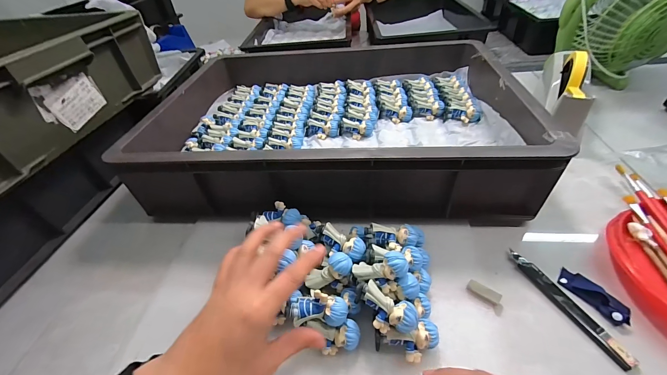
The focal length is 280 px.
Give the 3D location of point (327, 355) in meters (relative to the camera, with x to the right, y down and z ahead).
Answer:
(-0.006, 0.172, 0.291)

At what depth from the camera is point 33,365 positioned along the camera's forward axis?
0.321 metres

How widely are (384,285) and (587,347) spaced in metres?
0.207

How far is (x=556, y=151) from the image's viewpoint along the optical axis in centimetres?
30.9

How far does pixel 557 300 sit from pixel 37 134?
66.1 centimetres

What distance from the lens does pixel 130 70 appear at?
1.609 ft

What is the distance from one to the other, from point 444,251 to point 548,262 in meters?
0.121

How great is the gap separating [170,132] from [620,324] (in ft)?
2.252

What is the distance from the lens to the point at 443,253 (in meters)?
0.371

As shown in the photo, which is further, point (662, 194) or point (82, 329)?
point (662, 194)

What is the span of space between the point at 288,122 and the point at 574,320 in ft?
1.605

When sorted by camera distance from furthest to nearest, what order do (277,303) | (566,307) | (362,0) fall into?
(362,0) > (566,307) > (277,303)

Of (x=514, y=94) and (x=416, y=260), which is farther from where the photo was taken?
(x=514, y=94)

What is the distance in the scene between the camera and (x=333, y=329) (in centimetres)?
28.8

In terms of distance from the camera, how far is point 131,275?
393 millimetres

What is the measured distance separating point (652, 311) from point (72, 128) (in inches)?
29.27

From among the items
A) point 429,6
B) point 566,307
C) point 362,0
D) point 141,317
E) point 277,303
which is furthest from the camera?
point 429,6

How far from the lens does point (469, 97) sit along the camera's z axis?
552 mm

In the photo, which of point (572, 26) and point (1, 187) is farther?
point (572, 26)

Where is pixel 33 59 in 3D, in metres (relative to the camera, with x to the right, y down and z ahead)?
(-0.371, -0.158, 0.351)

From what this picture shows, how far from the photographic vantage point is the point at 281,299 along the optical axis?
21.6cm

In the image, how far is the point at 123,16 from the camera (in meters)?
0.478

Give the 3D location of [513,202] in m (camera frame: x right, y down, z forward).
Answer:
(0.242, 0.020, 0.383)
